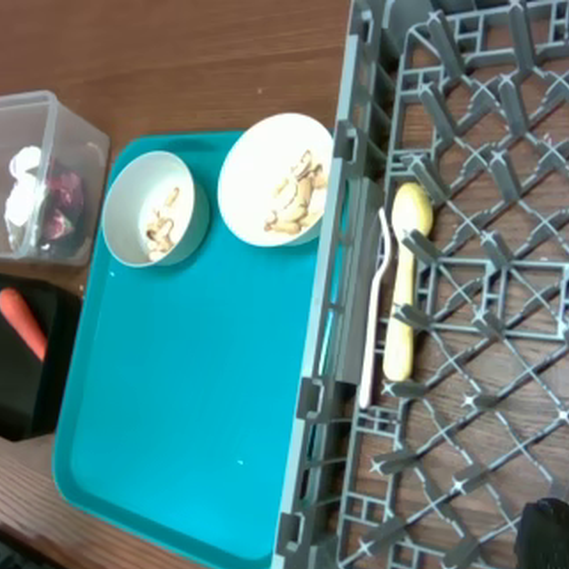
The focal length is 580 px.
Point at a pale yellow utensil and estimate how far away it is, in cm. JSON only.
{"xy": [413, 215], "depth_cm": 44.3}
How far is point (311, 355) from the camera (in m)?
0.396
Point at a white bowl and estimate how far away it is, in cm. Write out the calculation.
Pixel: (291, 133)
Edges: (264, 244), (284, 113)
Size in the image = √((284 − 264)² + (244 − 113)²) = 133 px
True size ≈ 11.9 cm
Depth = focal length × true size ÷ size in the image = 580 × 11.9 ÷ 133 = 51.9 cm
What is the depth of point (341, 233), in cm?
42.7
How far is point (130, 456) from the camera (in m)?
0.594
